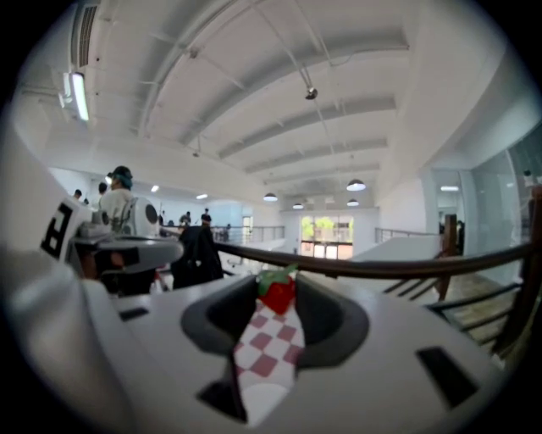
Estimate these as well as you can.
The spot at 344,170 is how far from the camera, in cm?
roughly 495.1 cm
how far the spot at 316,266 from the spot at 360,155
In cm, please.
roughly 505.2 cm
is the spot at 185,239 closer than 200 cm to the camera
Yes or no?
yes
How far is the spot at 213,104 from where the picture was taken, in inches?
roughly 86.9 in
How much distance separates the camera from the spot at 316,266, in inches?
roughly 21.6 in
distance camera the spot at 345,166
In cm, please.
roughly 489.6 cm
